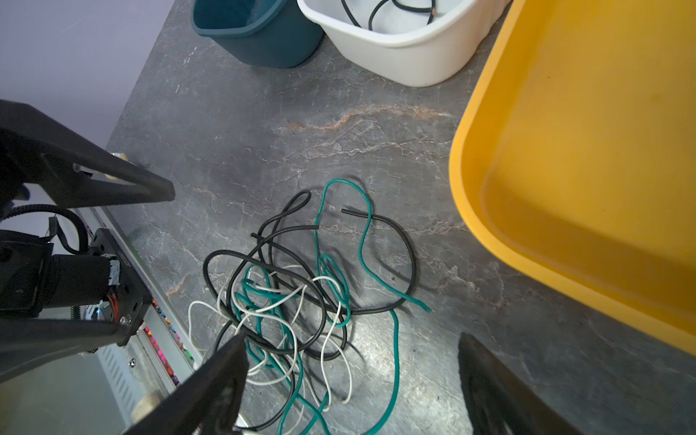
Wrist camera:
In comparison to the yellow bin near (574, 154), how is the teal bin near (264, 30) placed relative to the camera: farther or closer?
(A) farther (B) closer
Answer:
A
Looking across the image horizontally, which side of the gripper fingers is the white plastic tub near (414, 53) on?
(A) left (B) right
Answer:
B
Moving the yellow bin near (574, 154) toward the white plastic tub near (414, 53): is that a move to the left or to the right in this view?
(A) left (B) right
Answer:
A
Is the teal bin near (264, 30) to the left or right of the white plastic tub near (414, 53) in the image?
(A) right (B) left
Answer:
B
